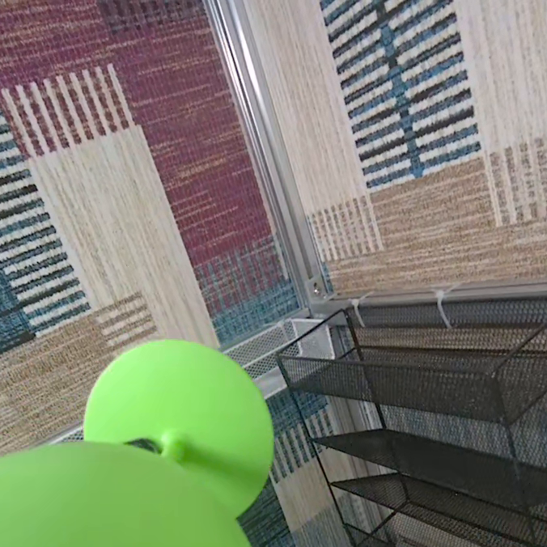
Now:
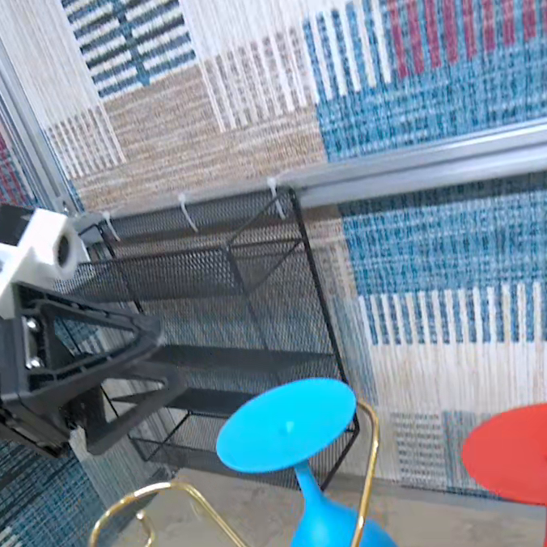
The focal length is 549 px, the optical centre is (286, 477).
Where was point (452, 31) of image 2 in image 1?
out of view
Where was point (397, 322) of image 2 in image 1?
out of view
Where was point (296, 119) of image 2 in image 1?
out of view
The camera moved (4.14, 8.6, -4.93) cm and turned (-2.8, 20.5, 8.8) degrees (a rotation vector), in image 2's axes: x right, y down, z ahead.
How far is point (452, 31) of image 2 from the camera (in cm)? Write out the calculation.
Same point in image 1: out of view, so can't triangulate
Estimated depth ≈ 44.7 cm
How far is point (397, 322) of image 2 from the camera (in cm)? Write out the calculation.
Same point in image 1: out of view, so can't triangulate
Estimated depth ≈ 64.5 cm
